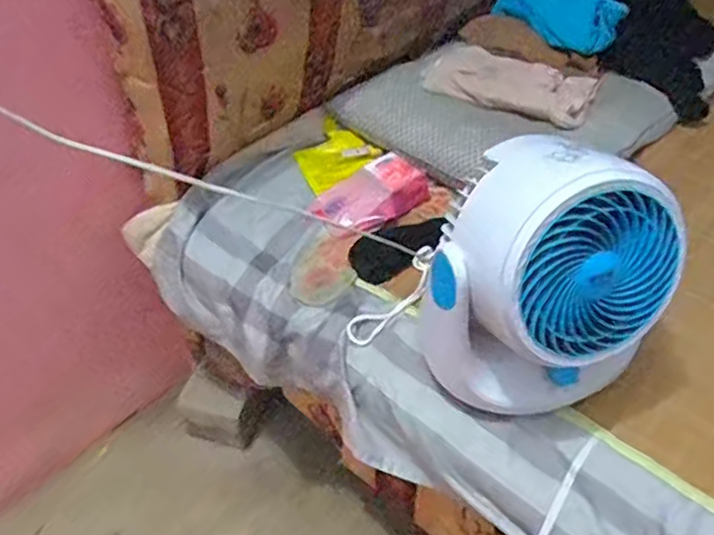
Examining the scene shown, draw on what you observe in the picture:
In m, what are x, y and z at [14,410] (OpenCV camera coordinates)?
(-0.583, 0.244, 1.073)

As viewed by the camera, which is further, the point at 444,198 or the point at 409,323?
the point at 444,198

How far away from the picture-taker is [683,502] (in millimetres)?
607

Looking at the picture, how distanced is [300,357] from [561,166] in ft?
1.245

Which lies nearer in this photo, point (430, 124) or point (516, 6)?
point (430, 124)

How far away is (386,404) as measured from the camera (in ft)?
2.321

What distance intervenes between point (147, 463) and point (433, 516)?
48.0 cm

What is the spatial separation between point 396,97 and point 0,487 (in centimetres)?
93.8

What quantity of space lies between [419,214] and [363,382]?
0.951ft

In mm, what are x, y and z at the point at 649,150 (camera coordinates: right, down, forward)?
(491, -197, 1081)

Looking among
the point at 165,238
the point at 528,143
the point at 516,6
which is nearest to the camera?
the point at 528,143

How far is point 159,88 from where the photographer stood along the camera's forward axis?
765 mm

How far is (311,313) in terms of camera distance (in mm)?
773

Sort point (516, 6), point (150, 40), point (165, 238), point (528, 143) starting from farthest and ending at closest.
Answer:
point (516, 6)
point (165, 238)
point (150, 40)
point (528, 143)

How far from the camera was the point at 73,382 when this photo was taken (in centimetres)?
111.0

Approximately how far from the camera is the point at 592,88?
1.018m

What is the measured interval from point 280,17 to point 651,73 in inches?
26.03

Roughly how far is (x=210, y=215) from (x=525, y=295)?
48.5 centimetres

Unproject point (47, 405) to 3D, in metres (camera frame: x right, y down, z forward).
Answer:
(-0.539, 0.240, 1.100)

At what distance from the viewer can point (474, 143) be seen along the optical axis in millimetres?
973

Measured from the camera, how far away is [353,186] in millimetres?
903

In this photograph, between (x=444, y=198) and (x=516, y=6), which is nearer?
(x=444, y=198)

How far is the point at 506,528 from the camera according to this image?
0.633m
